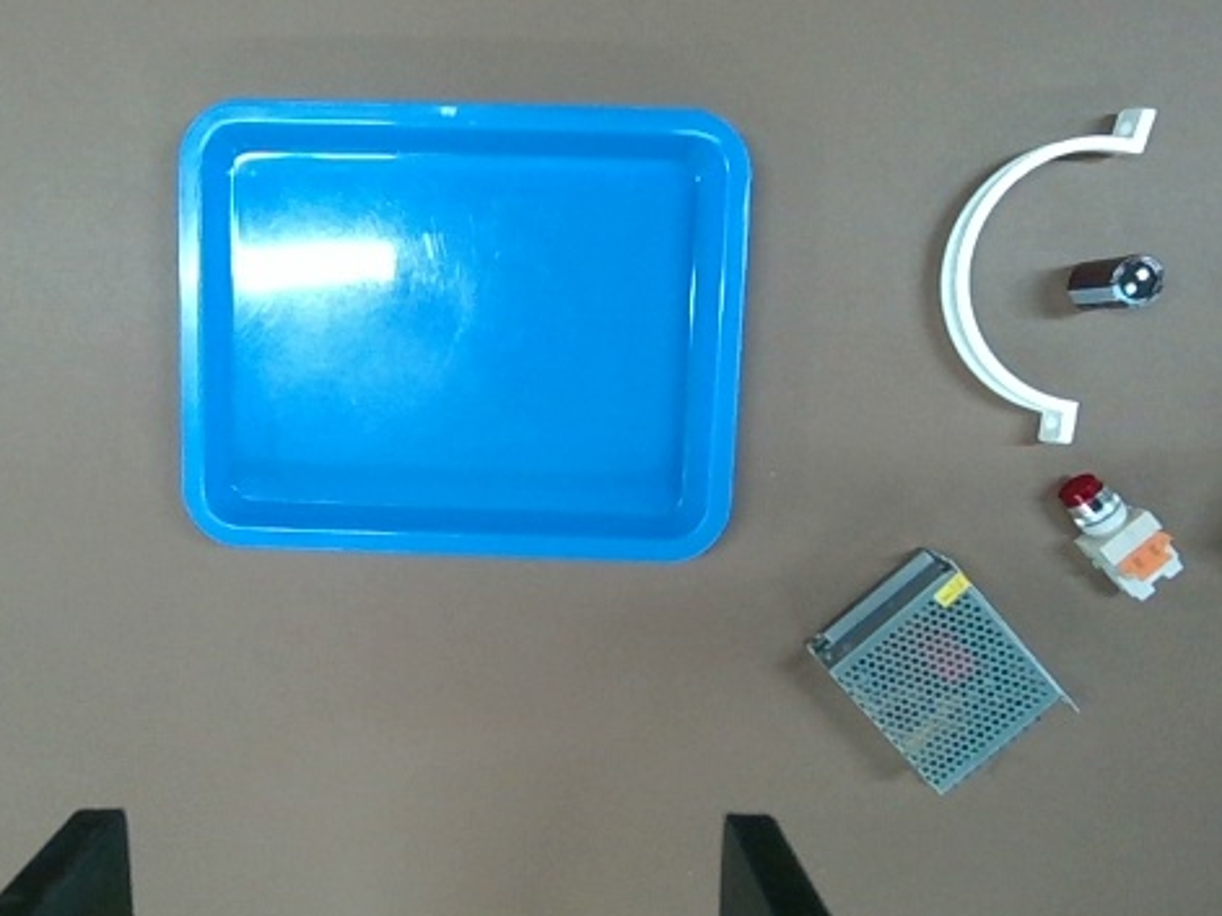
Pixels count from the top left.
<question>I'm about to grab the blue tray. How wide is it? No need to be exact.</question>
<answer>about 331 millimeters</answer>
<question>Report the depth value at the blue tray. No need to be exact.</question>
<answer>about 607 millimeters</answer>
